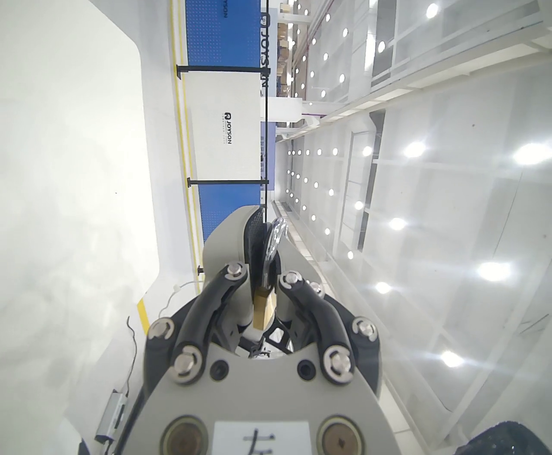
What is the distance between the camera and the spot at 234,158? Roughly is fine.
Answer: 294 centimetres from the camera.
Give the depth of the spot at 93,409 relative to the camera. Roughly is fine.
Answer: About 110 centimetres.
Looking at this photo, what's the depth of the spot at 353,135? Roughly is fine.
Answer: 1060 centimetres.
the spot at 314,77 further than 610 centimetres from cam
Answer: Yes
